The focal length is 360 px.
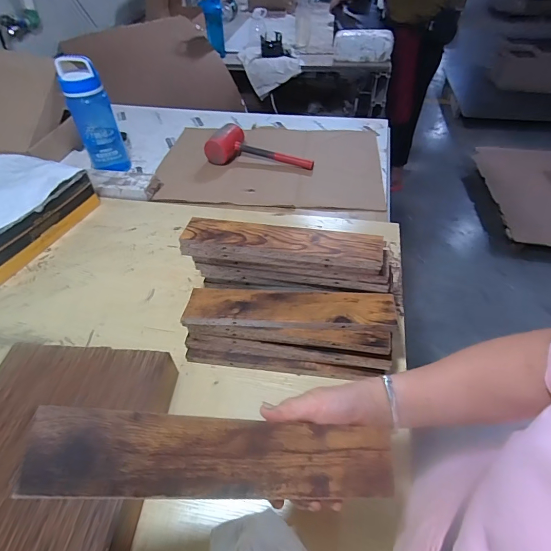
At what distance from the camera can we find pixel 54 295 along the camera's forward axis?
2.318ft

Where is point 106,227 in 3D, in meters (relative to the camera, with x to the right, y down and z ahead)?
(-0.396, -0.113, 0.850)

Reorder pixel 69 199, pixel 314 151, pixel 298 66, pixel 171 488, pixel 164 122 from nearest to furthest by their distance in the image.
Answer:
pixel 171 488 → pixel 69 199 → pixel 314 151 → pixel 164 122 → pixel 298 66

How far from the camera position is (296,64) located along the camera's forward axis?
165.7cm

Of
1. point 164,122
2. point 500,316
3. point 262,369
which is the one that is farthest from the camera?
point 500,316

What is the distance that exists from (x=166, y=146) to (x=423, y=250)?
4.935ft

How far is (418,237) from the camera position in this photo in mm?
2118

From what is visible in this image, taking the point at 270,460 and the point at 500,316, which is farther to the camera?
the point at 500,316

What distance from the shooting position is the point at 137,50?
5.241ft

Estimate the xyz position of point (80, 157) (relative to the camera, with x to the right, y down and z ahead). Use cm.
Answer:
(-63.7, -38.4, 118.3)

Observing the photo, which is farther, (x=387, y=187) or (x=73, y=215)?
(x=387, y=187)

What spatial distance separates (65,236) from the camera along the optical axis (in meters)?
0.832

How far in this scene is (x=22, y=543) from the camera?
37.9 cm

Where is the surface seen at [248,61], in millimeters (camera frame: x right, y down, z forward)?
(-127, -1009, 1706)

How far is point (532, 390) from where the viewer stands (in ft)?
1.118

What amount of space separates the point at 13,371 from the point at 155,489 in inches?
14.71

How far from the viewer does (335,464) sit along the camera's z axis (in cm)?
33.1

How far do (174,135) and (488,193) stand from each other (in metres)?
2.073

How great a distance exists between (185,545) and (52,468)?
242 mm

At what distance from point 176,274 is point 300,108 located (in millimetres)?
1867

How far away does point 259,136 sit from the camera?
3.842 ft

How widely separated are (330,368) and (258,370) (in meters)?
0.111

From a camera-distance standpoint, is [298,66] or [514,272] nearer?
[298,66]
